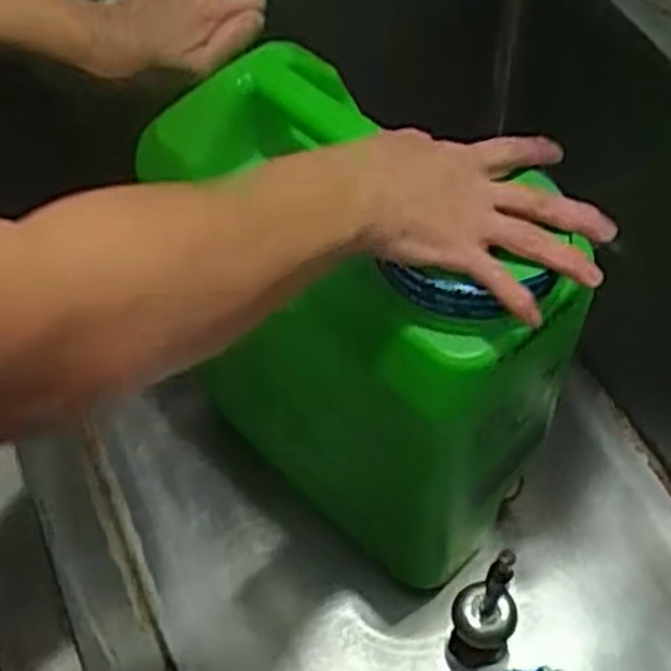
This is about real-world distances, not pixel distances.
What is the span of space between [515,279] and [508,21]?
0.429 metres

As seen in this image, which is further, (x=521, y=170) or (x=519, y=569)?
(x=519, y=569)

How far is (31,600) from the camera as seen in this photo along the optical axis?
18.08 inches

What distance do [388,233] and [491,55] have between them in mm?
463

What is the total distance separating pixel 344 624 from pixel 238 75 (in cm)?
50.2

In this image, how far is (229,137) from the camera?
67.6 cm

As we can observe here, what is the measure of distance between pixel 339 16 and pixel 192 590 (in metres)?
0.560

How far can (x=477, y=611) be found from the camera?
0.737 m

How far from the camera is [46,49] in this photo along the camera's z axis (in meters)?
0.638

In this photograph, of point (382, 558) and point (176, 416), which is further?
point (176, 416)

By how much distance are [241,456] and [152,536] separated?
11.8cm

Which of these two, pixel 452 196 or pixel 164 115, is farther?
pixel 164 115

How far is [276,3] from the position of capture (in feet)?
2.636

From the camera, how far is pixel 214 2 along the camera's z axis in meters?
0.650

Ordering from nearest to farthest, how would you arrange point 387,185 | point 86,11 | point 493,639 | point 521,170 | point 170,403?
point 387,185
point 521,170
point 86,11
point 493,639
point 170,403

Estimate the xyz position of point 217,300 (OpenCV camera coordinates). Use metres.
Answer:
(-0.045, -0.013, 0.355)

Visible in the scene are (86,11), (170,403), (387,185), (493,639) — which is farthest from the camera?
(170,403)

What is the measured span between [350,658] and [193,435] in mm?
302

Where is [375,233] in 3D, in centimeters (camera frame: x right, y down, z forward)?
(2.2, -5.5, 48.9)

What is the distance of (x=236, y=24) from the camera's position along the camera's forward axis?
671 mm

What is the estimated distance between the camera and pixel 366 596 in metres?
0.852

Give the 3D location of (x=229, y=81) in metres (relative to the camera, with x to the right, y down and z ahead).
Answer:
(-0.073, -0.177, 0.653)

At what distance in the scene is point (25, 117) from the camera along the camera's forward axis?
690mm
